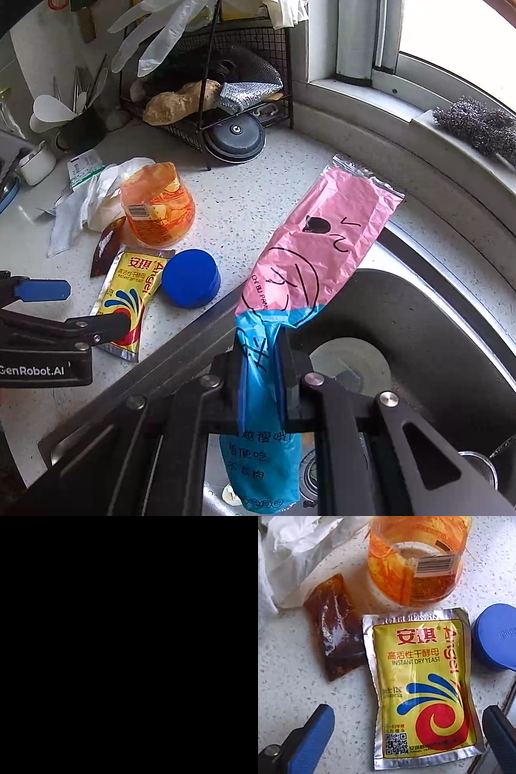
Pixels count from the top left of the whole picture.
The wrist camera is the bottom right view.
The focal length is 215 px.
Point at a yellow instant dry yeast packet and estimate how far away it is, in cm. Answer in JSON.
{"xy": [421, 678], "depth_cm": 12.3}
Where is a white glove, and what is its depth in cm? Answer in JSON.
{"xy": [305, 531], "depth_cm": 14.4}
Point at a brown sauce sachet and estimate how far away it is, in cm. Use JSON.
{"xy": [337, 636], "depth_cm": 13.0}
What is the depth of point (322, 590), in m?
0.136
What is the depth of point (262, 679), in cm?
12.0
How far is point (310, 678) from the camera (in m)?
0.123
